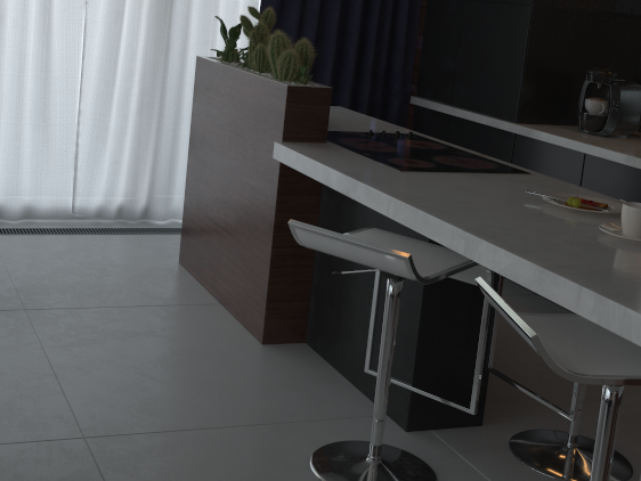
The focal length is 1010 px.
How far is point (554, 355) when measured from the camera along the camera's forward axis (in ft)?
6.92

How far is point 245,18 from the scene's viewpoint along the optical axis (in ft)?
12.9

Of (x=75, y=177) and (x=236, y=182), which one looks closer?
(x=236, y=182)

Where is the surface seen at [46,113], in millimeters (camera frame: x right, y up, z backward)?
(-1365, 626, -4896)

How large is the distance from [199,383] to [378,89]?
8.92ft

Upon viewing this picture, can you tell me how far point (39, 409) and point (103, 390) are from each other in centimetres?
25

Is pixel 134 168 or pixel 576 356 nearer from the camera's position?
pixel 576 356

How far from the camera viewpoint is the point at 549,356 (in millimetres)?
1998

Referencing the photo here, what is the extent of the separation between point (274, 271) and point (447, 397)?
82 cm

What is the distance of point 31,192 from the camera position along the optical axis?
5.02 m

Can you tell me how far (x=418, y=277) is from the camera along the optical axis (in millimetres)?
2508

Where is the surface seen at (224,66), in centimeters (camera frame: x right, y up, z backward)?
(-40, 72, -411)

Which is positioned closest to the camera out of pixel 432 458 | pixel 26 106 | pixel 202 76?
pixel 432 458

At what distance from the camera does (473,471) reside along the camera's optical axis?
9.90ft

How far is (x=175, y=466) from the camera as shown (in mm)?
2802

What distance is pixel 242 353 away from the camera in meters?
3.66

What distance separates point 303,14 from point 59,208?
1.65 metres

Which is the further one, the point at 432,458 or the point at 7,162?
the point at 7,162

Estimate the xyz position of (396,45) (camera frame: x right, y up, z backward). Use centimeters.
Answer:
(43, 109, -562)

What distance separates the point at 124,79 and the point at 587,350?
11.3ft

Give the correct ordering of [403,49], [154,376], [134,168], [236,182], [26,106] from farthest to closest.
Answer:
[403,49], [134,168], [26,106], [236,182], [154,376]

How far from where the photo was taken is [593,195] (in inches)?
126

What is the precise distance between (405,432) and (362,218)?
27.7 inches
